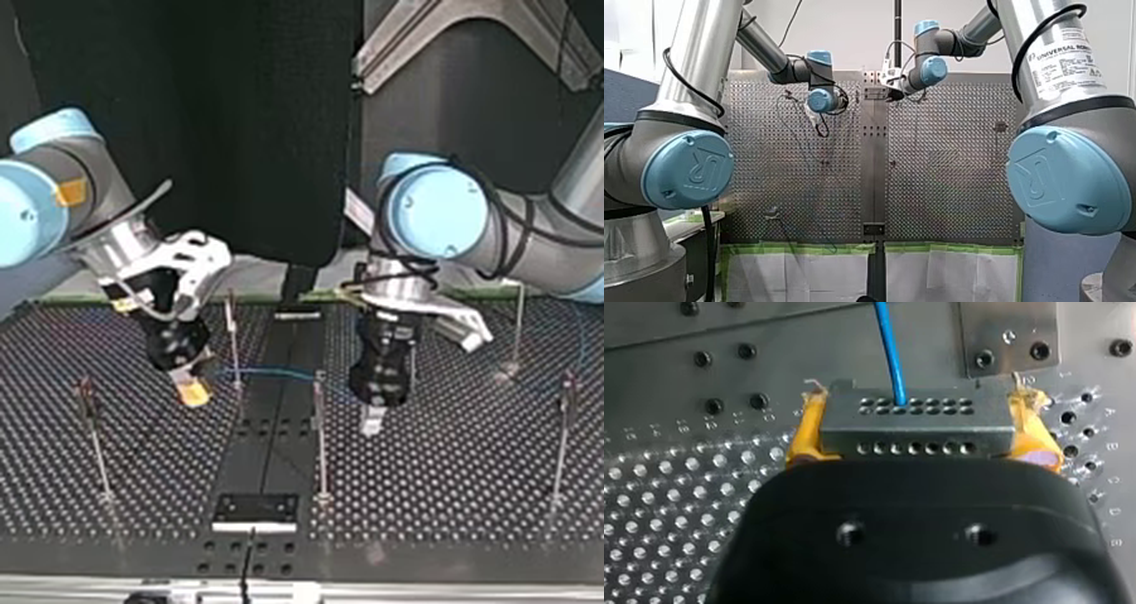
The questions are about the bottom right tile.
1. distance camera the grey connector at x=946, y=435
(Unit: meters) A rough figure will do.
0.12 m
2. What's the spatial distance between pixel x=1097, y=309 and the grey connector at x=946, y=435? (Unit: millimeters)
192 mm
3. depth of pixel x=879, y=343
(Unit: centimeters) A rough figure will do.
29 cm
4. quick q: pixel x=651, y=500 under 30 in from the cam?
Yes
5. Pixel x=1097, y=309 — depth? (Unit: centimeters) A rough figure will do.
26 cm
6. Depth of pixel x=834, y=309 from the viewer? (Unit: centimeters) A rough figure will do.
30 cm
